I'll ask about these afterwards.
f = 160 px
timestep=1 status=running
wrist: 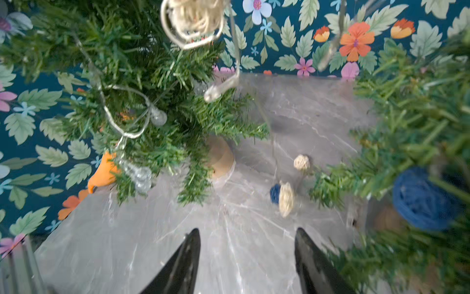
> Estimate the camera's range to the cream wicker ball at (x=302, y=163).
339 mm
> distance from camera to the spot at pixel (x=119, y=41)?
151 mm
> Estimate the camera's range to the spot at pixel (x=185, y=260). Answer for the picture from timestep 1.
81 mm
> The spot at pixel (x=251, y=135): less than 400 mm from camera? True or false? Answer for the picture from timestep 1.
True
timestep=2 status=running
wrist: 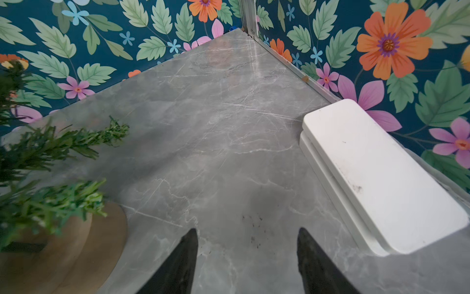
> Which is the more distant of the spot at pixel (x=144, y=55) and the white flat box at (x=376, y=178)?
The spot at pixel (x=144, y=55)
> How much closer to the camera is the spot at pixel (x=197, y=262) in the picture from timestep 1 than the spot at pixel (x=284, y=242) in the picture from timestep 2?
84 mm
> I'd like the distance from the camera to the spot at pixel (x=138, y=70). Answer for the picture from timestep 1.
163 mm
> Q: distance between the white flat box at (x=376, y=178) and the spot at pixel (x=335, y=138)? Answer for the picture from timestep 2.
50 mm
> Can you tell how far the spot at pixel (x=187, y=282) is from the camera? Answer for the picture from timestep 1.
79 mm
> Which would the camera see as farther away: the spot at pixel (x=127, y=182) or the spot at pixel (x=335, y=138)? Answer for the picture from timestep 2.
The spot at pixel (x=127, y=182)
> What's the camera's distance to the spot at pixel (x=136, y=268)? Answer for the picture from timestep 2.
192 mm
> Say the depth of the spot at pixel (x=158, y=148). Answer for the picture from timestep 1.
209 mm
